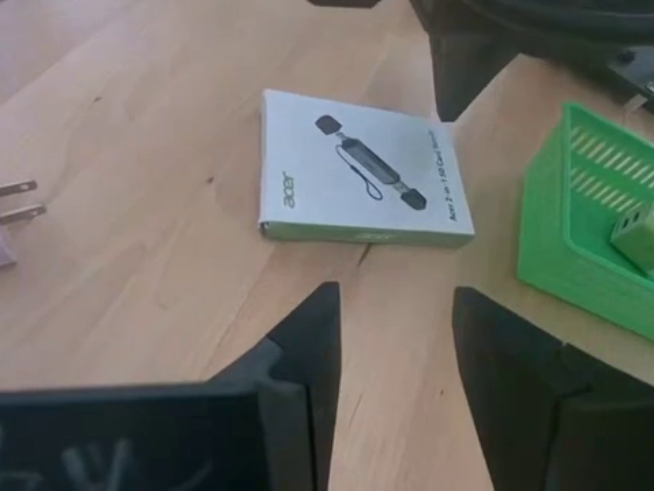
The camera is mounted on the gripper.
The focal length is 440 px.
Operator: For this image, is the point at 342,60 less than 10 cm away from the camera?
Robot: No.
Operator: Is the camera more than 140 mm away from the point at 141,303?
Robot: Yes.
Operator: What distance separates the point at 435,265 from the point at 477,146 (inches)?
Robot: 4.2 in.
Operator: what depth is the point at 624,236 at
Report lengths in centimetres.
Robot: 27.5 cm.
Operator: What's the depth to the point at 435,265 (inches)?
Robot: 9.6 in.
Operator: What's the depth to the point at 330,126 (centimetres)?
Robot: 24.6 cm.
